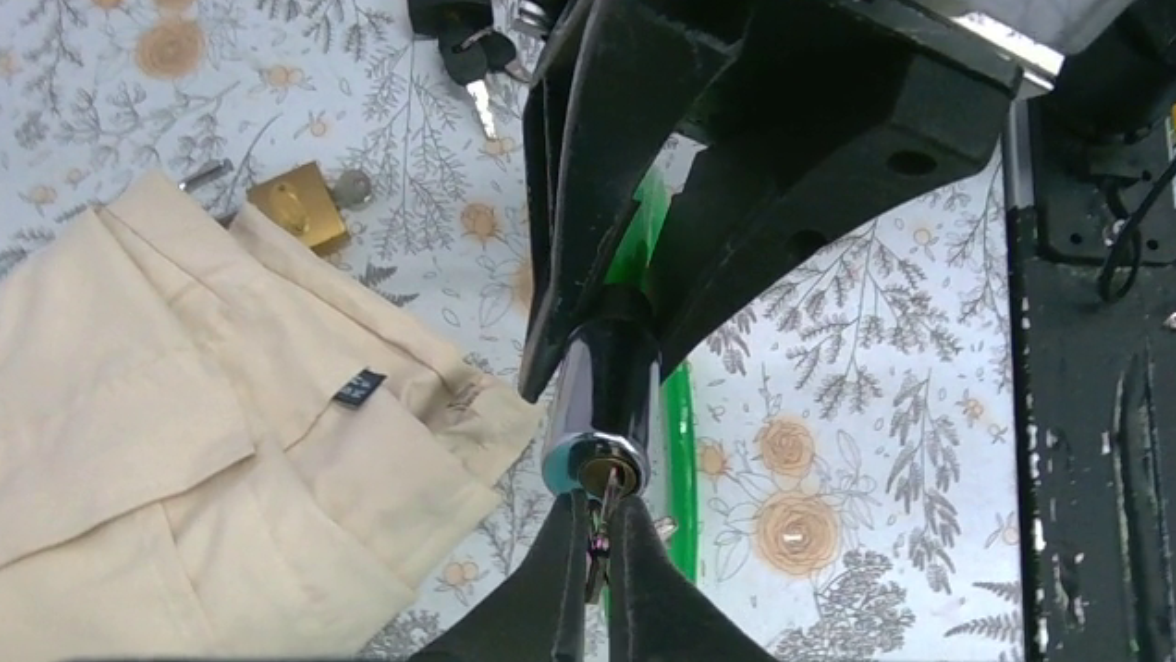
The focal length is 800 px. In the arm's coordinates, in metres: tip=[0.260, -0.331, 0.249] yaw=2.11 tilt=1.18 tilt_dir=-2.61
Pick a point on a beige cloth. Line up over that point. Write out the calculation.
Beige cloth: at (113, 492)
Where the gripper would land: (609, 603)
Gap right in the image ≈ -0.199 m
Gap up in the image ≈ 0.037 m
Image right, in the arm's axes = (cos(yaw), sin(yaw)) = (cos(2.11), sin(2.11)) = (-0.513, 0.858)
Image up, in the arm's axes = (-sin(yaw), cos(yaw)) = (-0.858, -0.513)
Move = gap right * image right + gap up * image up = -0.199 * (-0.513, 0.858) + 0.037 * (-0.858, -0.513) = (0.070, -0.190) m
New position = tip + move = (0.260, -0.331) + (0.070, -0.190) = (0.330, -0.521) m
Length of the move = sqrt(0.070^2 + (-0.190)^2) = 0.202 m
Lined up to begin with (within 0.02 m)? 0.202 >= 0.02, so no
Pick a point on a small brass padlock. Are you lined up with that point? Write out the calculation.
Small brass padlock: at (293, 198)
Where the gripper would land: (609, 603)
Gap right in the image ≈ -0.162 m
Gap up in the image ≈ 0.198 m
Image right, in the arm's axes = (cos(yaw), sin(yaw)) = (cos(2.11), sin(2.11)) = (-0.513, 0.858)
Image up, in the arm's axes = (-sin(yaw), cos(yaw)) = (-0.858, -0.513)
Move = gap right * image right + gap up * image up = -0.162 * (-0.513, 0.858) + 0.198 * (-0.858, -0.513) = (-0.087, -0.241) m
New position = tip + move = (0.260, -0.331) + (-0.087, -0.241) = (0.173, -0.572) m
Length of the move = sqrt((-0.087)^2 + (-0.241)^2) = 0.256 m
Lined up (within 0.02 m)? 0.256 >= 0.02, so no
